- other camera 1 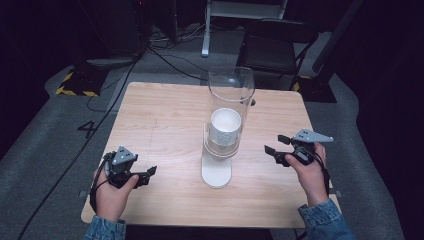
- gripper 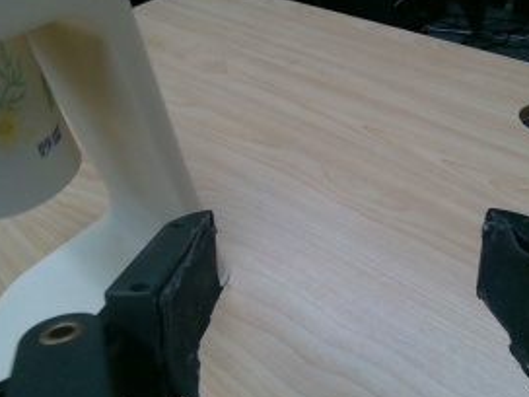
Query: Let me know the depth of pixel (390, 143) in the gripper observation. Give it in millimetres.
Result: 329 millimeters
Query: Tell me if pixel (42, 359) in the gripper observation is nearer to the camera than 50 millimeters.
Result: No
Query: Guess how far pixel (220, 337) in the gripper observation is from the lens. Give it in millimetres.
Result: 235 millimeters
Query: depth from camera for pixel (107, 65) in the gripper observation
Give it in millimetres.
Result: 161 millimeters
